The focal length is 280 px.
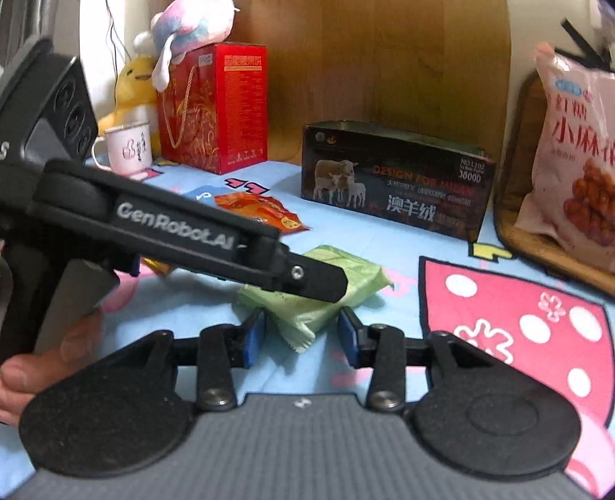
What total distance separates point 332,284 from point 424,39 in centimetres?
34.7

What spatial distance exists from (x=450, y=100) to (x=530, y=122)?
11.5cm

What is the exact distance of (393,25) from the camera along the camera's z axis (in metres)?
0.281

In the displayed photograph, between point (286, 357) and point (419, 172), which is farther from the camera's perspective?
point (419, 172)

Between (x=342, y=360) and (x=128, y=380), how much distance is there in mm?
112

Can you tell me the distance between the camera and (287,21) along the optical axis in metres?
0.354

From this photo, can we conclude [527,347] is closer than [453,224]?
Yes

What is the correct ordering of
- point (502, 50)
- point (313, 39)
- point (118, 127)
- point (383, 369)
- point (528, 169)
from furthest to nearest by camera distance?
point (118, 127) → point (313, 39) → point (528, 169) → point (502, 50) → point (383, 369)

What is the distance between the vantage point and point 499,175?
0.316 m

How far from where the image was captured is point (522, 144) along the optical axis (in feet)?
0.889

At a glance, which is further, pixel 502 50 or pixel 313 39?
pixel 313 39

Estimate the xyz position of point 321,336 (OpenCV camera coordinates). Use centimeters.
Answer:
(1.2, 5.1, 15.5)

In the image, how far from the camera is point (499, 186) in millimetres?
319

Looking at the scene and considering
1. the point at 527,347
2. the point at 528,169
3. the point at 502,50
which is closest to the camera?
the point at 527,347

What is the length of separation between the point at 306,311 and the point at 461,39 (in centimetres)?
36.5

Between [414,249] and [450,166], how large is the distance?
8.5 cm

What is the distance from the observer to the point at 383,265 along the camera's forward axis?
0.213 meters

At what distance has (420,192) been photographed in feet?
0.832

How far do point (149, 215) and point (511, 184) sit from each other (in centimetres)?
40.4

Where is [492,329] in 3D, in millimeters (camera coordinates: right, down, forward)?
(125, 54, 150)

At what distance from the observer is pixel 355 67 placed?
346 mm

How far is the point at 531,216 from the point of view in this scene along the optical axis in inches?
10.06

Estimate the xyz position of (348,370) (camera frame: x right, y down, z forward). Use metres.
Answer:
(0.025, 0.064, 0.136)
